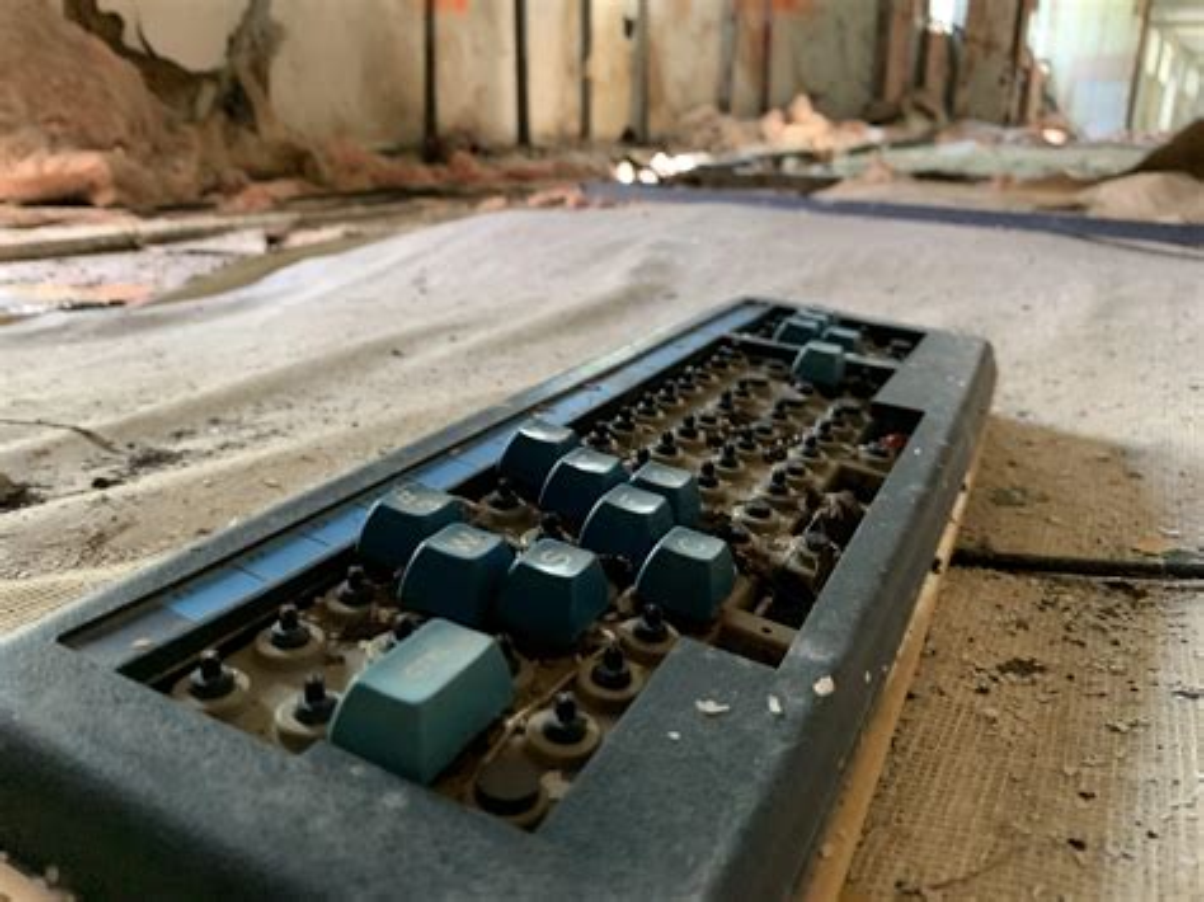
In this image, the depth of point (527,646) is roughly 22.9 cm.
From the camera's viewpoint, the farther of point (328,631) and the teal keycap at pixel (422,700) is point (328,631).
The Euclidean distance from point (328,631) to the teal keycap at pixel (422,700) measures 4.4 cm.
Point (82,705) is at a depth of 20.0 cm.
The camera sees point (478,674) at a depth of 20.3 cm.
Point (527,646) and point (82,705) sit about 6.5 cm from each other.
